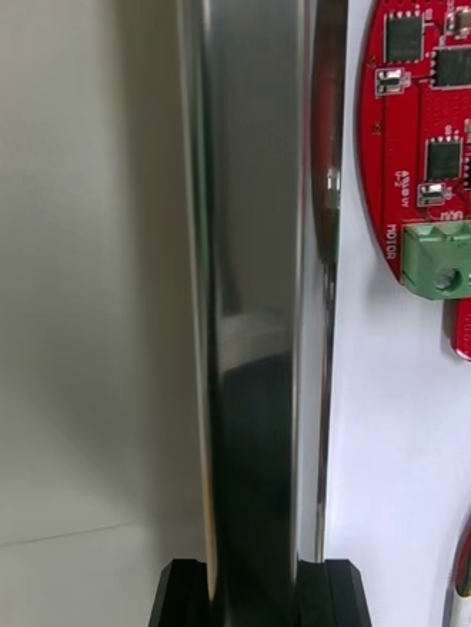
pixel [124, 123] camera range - 3 inches
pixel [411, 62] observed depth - 3 inches
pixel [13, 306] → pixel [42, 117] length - 1 inch
